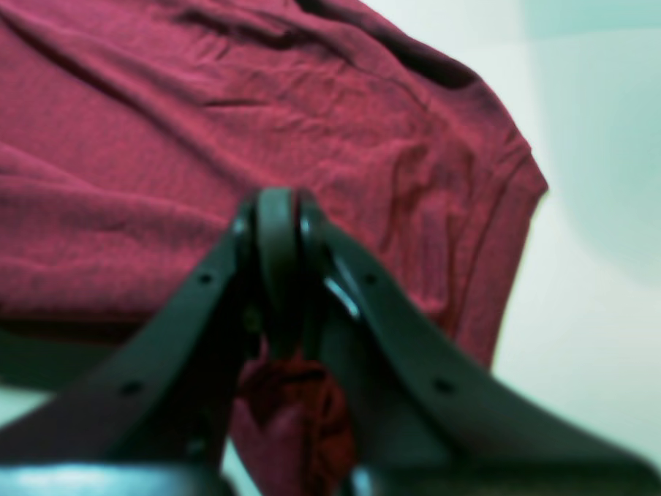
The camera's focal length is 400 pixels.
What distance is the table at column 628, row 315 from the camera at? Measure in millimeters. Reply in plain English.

Around 185 mm.

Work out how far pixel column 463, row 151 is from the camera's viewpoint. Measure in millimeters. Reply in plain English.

It's about 214 mm away.

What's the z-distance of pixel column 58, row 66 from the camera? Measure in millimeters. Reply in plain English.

Roughly 213 mm.

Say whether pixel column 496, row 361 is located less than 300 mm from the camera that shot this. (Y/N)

Y

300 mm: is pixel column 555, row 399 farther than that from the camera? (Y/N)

N

